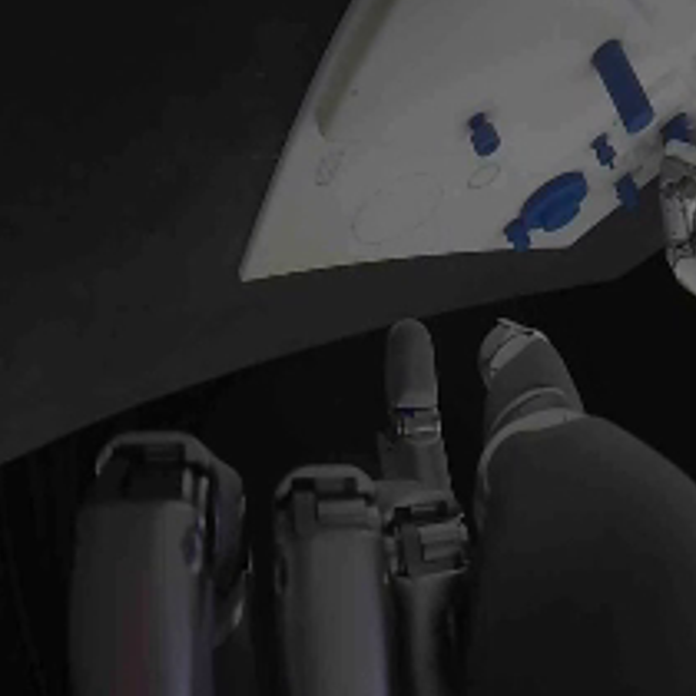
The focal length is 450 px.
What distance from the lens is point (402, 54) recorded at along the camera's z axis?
0.525ft

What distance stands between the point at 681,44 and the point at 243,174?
0.836 feet

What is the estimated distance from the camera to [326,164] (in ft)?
0.725

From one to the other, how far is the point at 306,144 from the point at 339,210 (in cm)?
5.9

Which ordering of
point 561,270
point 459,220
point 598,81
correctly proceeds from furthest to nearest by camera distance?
point 561,270, point 459,220, point 598,81

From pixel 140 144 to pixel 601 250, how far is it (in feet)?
1.845

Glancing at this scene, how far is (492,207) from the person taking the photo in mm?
325

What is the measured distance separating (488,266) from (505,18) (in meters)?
0.302

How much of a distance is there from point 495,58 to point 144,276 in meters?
0.195

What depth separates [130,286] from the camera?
9.59 inches

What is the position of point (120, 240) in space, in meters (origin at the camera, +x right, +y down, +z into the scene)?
(-0.113, -0.043, 0.213)

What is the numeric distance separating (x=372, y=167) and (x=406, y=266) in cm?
14.2

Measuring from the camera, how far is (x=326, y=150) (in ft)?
0.699

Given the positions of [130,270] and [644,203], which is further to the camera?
[644,203]

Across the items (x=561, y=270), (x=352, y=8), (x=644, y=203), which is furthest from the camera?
(x=561, y=270)

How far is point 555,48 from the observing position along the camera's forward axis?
175 mm

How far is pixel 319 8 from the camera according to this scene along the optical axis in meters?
0.157

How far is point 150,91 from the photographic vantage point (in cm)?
15.9

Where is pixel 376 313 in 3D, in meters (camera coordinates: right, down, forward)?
(0.026, -0.026, 0.432)

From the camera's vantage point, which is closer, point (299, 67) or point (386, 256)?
point (299, 67)

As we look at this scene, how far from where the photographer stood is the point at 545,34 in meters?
0.167

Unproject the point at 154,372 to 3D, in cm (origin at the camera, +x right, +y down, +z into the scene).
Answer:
(-14.6, 1.1, 33.1)

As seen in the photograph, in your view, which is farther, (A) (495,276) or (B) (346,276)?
(A) (495,276)
